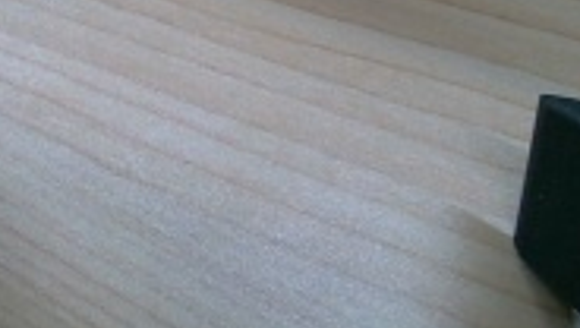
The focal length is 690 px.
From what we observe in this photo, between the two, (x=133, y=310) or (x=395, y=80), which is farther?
(x=395, y=80)

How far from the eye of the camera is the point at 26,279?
12.5 centimetres

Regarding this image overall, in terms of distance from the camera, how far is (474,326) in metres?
0.138

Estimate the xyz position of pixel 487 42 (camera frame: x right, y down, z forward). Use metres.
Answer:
(0.047, -0.030, 0.178)

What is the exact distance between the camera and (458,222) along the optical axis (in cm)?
14.9

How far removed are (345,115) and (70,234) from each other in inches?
2.60

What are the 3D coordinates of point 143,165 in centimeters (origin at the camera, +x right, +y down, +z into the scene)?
(-3.1, 0.1, 14.2)

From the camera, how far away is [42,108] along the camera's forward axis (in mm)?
145

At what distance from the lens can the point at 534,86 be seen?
0.173m

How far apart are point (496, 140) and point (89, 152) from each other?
0.088m

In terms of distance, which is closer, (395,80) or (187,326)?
(187,326)

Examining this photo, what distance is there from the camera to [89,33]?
15.8 centimetres

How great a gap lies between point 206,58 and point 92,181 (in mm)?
42

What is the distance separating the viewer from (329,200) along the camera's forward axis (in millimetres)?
147

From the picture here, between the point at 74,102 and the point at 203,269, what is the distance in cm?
4.8

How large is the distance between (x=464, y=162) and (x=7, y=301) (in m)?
0.098

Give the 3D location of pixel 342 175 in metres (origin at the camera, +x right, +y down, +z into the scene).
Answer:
(0.010, 0.002, 0.150)

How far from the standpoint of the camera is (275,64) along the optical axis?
0.163m

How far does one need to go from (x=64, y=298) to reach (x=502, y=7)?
131 mm

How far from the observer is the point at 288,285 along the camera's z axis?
135 millimetres
